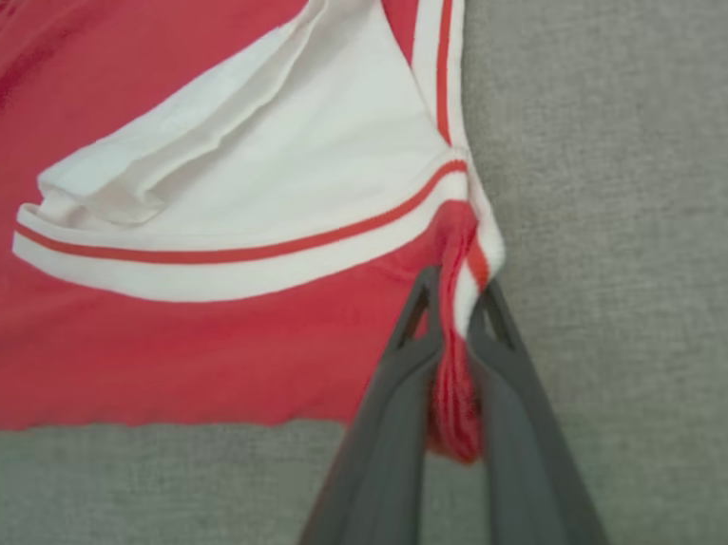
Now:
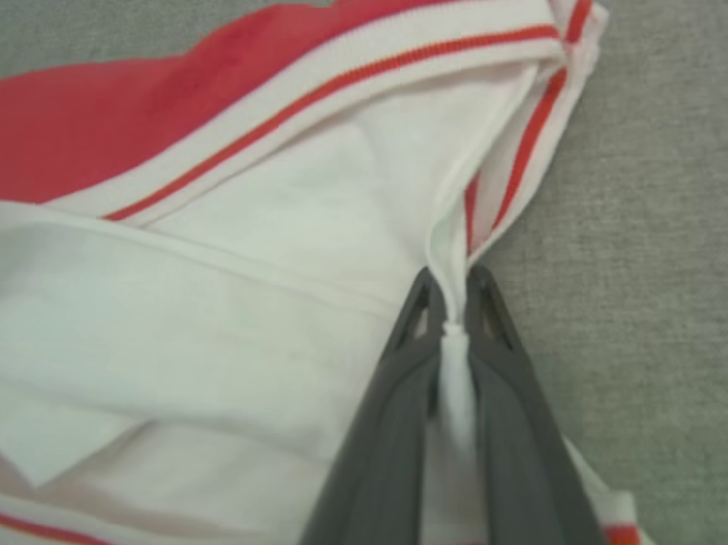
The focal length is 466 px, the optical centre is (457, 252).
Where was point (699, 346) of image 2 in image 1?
[527, 151]
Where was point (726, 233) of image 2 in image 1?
[547, 82]
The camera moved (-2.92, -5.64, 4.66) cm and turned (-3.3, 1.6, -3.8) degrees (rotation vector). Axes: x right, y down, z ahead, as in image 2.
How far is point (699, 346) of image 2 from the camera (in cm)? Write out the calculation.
In image 1: (527, 151)
Lens distortion: small
Without the rotation = (527, 151) rotated by (3.3, -1.6, 3.8) degrees = (522, 128)
Disparity in y = 128 - 346 = -218 px
Pixels from centre = 128 - 252 = -124 px
Depth = (focal length · move down - pixels from centre · move ahead) / disparity = (466 · (-5.64) - (-124) · 4.66) / (-218) = (-2628.24 - (-577.84)) / (-218) = -2050.4 / (-218) = 9.4 cm
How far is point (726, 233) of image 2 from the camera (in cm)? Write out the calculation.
In image 1: (547, 82)
Lens distortion: small
Without the rotation = (547, 82) rotated by (3.3, -1.6, 3.8) degrees = (548, 58)
Disparity in x = 548 - 726 = -178 px
Pixels from centre = 548 - 457 = 91 px
Depth = (focal length · move right - pixels from centre · move ahead) / disparity = (466 · (-2.92) - 91 · 4.66) / (-178) = (-1360.72 - 424.06) / (-178) = -1784.78 / (-178) = 10.0 cm
